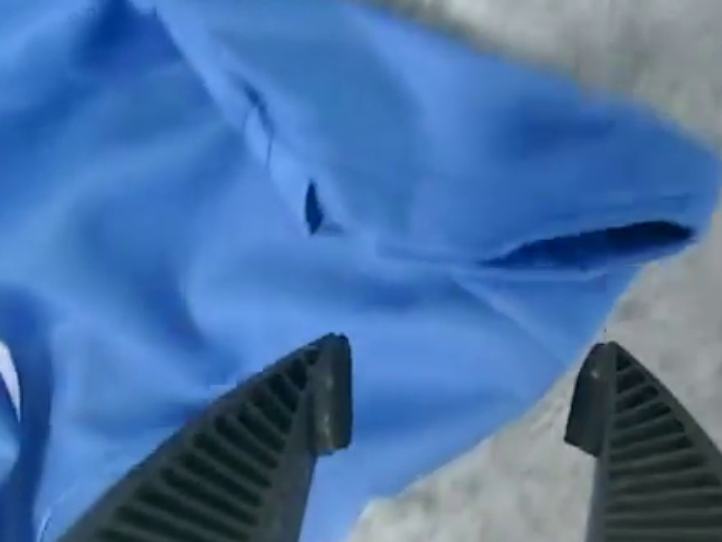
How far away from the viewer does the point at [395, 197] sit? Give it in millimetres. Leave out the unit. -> 161
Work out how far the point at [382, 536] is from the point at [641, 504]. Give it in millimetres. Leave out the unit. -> 131
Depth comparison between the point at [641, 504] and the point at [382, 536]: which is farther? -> point at [382, 536]
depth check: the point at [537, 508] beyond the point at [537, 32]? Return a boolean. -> true
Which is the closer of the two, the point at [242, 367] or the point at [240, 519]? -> point at [240, 519]
